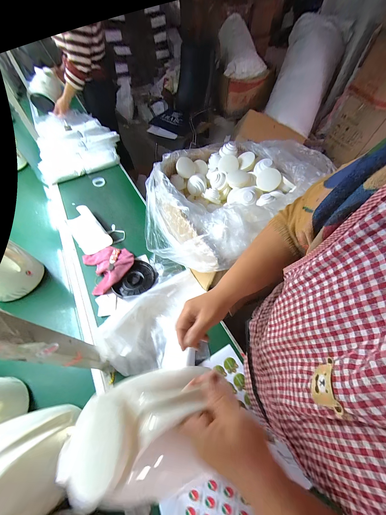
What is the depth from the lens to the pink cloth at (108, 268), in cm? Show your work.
Opposite edges: (84, 264), (127, 250)
Real span across the line of sight ≈ 15.8 cm
Span in pixels = √((127 − 84)² + (264 − 250)²) = 45 px
Focal length ≈ 180 px
Distance = focal length × real span / span in pixels = 180 × 15.8 / 45 = 63.2 cm
